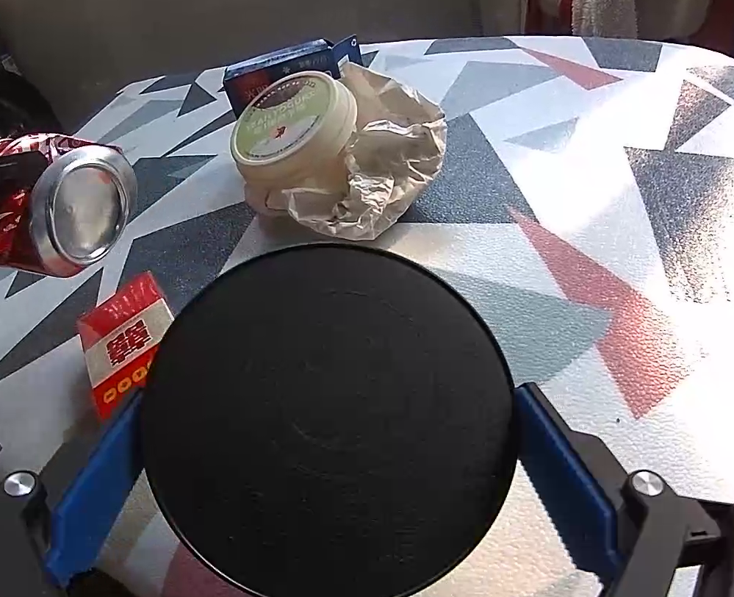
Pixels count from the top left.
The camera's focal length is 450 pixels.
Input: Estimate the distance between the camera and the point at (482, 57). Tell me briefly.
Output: About 16.2 inches.
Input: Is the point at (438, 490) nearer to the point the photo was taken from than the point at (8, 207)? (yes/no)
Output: Yes
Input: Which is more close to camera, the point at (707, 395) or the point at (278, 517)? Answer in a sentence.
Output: Pretty sure it's the point at (278, 517).
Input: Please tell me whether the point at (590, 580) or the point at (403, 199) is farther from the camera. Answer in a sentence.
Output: The point at (403, 199), it's more distant.
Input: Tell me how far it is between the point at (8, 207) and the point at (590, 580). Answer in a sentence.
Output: My estimate is 11.5 inches.
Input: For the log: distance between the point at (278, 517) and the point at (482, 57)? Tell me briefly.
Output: Estimated: 18.1 inches.
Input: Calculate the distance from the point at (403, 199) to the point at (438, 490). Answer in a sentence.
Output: It comes to 6.5 inches.
